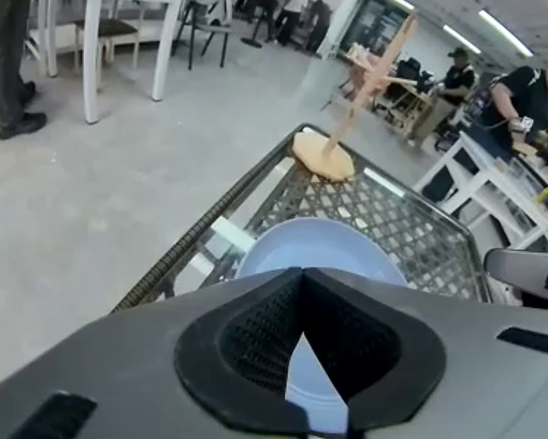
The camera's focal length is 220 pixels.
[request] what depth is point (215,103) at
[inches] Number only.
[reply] 63.0
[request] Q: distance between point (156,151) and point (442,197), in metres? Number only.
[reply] 2.338
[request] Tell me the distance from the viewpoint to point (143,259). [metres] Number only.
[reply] 0.829
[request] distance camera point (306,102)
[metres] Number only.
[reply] 2.318
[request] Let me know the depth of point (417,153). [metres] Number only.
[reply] 2.794
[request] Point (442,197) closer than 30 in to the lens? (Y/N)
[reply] N
